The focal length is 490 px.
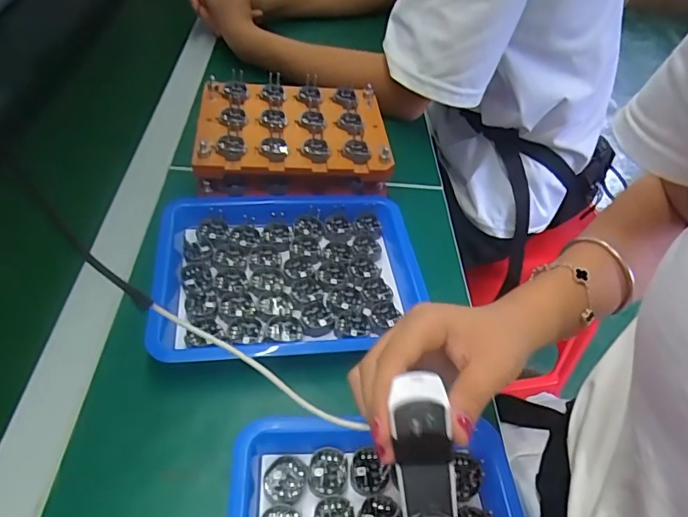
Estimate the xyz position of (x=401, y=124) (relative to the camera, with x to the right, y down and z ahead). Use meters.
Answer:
(0.073, -0.170, 0.629)

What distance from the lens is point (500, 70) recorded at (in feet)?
1.858

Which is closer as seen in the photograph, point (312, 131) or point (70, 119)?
point (312, 131)

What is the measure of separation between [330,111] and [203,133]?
0.443 ft

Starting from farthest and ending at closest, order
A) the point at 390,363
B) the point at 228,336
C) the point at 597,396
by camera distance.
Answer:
the point at 228,336 → the point at 597,396 → the point at 390,363

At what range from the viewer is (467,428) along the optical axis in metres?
0.228

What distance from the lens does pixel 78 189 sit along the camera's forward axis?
1.524 metres

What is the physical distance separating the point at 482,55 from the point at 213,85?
0.281 metres

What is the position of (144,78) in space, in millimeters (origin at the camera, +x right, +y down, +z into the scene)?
(-567, -512, 1401)

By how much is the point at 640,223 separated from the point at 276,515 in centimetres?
30.8

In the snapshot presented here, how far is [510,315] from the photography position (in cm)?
30.2

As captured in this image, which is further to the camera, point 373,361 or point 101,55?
point 101,55

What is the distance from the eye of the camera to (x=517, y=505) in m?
0.319

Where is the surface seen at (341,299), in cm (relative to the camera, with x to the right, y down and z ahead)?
(-0.2, 3.5, 40.9)

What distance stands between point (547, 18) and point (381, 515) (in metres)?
0.529

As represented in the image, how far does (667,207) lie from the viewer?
0.340m

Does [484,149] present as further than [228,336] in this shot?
Yes

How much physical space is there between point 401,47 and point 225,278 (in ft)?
1.078

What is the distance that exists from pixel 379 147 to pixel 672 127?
26.9cm

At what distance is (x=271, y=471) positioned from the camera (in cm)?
30.9

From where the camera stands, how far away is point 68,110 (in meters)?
1.379

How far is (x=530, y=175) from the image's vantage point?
0.695 meters

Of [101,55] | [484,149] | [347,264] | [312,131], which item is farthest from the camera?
[101,55]
